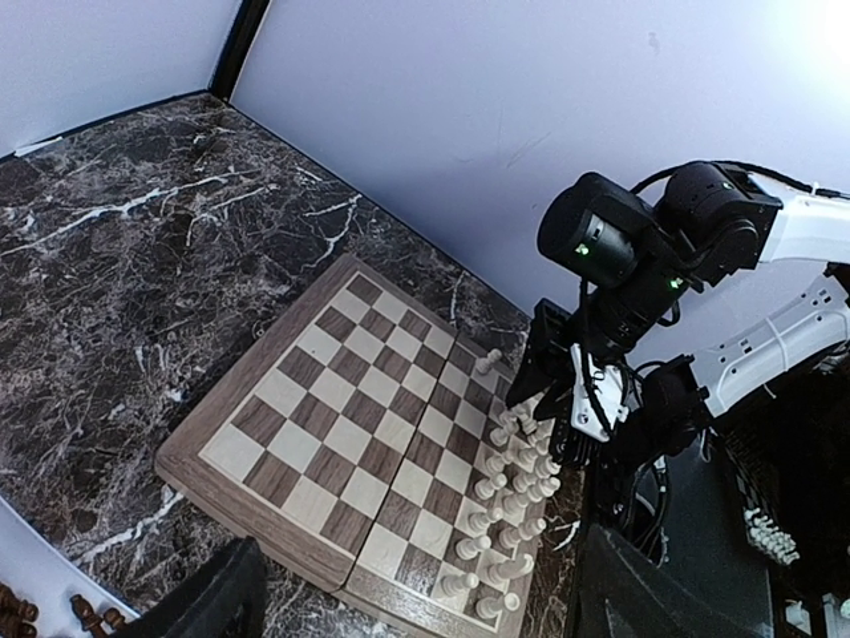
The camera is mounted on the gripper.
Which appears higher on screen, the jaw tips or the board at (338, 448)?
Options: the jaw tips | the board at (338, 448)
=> the board at (338, 448)
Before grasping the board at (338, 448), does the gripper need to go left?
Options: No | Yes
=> Yes
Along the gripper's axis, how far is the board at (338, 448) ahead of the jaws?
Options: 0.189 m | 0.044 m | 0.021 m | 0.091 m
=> 0.189 m
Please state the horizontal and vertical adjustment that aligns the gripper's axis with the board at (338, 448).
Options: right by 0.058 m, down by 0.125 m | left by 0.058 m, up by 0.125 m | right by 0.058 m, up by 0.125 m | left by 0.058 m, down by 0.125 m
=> left by 0.058 m, down by 0.125 m
